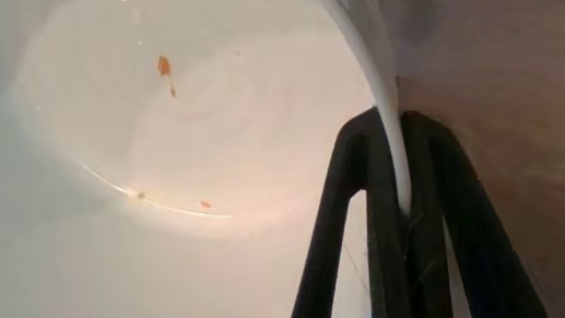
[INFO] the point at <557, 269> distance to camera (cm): 65.7
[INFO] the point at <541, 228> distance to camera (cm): 67.0
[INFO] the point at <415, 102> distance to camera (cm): 76.5
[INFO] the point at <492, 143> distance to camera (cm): 70.7
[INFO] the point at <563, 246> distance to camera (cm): 65.5
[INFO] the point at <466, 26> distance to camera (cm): 73.0
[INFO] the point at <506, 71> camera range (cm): 69.9
